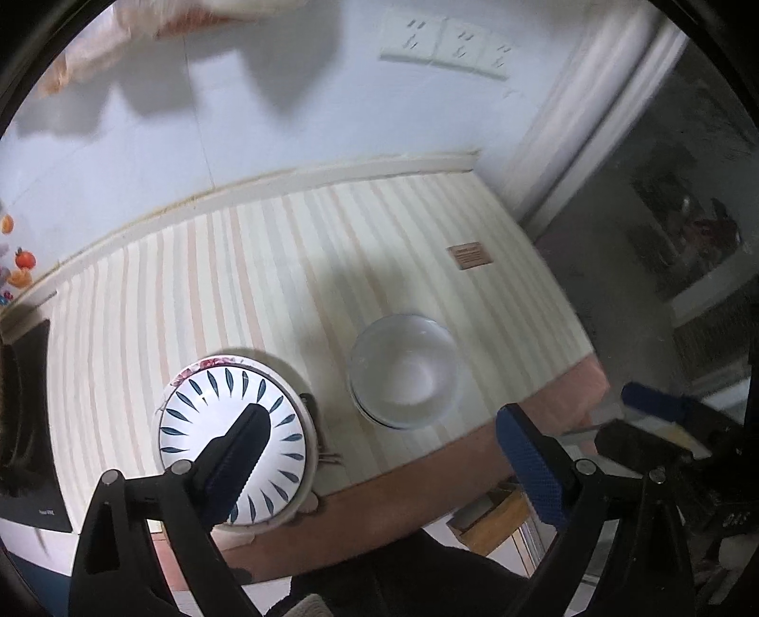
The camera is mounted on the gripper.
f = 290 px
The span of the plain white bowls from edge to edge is 11.9 centimetres.
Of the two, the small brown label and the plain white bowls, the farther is the small brown label.
